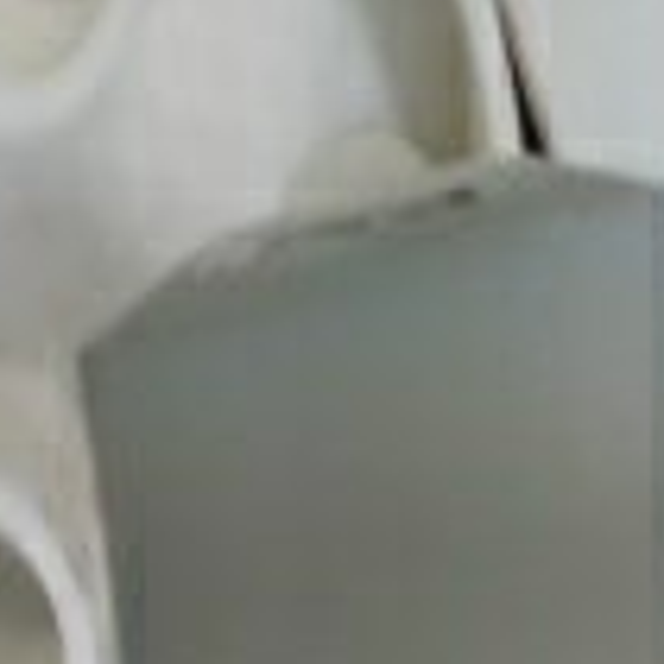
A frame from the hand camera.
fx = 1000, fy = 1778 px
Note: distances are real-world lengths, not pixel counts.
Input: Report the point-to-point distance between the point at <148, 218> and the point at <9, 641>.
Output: approx. 44 mm
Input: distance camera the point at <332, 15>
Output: approx. 137 mm
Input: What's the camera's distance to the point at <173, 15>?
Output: approx. 140 mm
